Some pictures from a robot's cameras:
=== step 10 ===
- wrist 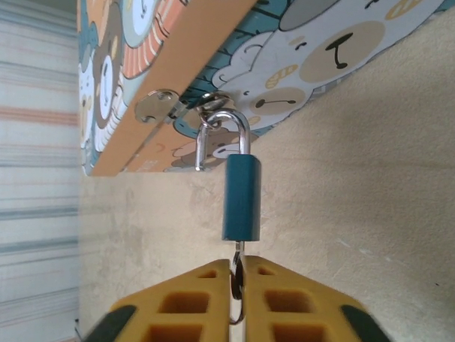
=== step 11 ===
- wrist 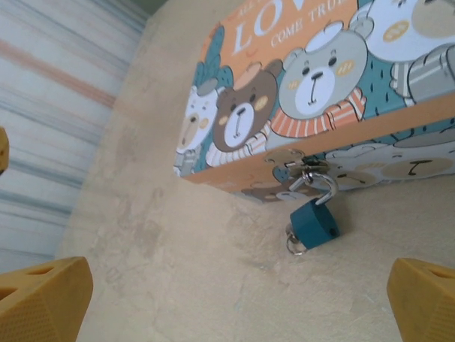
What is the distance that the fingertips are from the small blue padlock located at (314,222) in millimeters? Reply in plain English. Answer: The straight-line distance between the gripper tips and the small blue padlock located at (314,222) is 81 mm.
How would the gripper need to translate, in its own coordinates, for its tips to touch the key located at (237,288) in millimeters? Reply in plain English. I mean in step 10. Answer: Along the gripper's own axes, the key located at (237,288) is offset from the fingertips by 2 mm left, 2 mm down and 3 mm back.
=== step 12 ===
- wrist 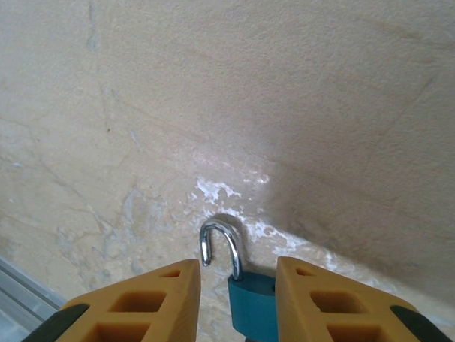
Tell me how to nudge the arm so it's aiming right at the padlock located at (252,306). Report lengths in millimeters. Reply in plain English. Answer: The alignment correction needed for the padlock located at (252,306) in the end effector's frame is 4 mm right and 29 mm down.
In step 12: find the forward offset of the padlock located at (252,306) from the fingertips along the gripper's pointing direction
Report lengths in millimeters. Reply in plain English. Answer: The axial distance from the jaws to the padlock located at (252,306) is 12 mm.
